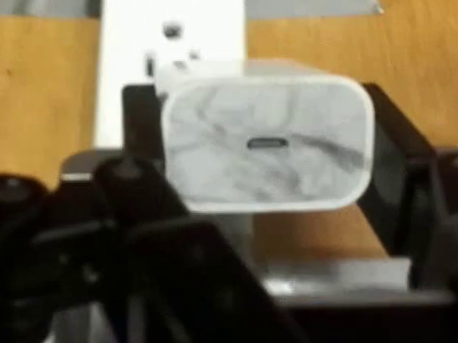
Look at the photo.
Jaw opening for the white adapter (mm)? 29
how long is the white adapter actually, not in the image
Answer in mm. 43
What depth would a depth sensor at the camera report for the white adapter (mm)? 149
